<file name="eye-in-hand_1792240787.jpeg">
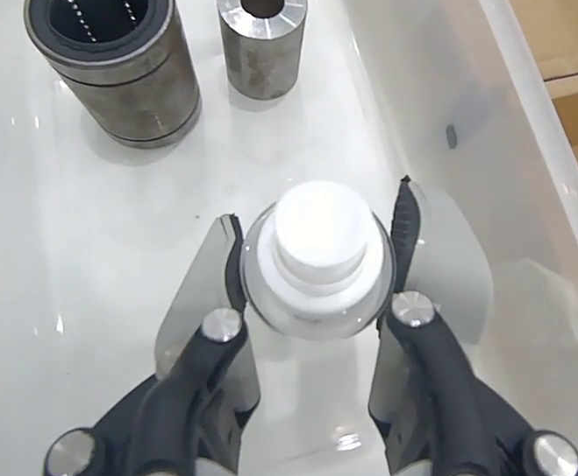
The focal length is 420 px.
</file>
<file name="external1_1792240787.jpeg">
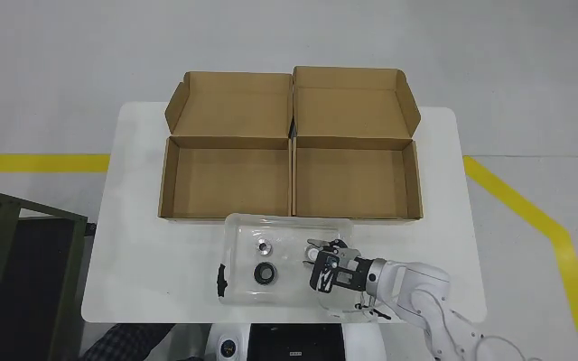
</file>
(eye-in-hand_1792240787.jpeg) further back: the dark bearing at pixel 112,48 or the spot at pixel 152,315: spot at pixel 152,315
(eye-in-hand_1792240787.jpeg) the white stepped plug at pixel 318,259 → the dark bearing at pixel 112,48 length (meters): 0.111
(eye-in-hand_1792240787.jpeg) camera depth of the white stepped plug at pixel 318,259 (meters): 0.091
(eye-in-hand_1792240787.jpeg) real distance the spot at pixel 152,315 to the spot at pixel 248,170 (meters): 0.081
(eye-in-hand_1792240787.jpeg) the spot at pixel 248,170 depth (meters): 0.214
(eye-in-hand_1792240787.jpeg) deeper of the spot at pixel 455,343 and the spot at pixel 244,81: spot at pixel 244,81
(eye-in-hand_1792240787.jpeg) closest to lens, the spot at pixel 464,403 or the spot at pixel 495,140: spot at pixel 464,403
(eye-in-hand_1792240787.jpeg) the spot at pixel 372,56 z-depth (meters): 0.222
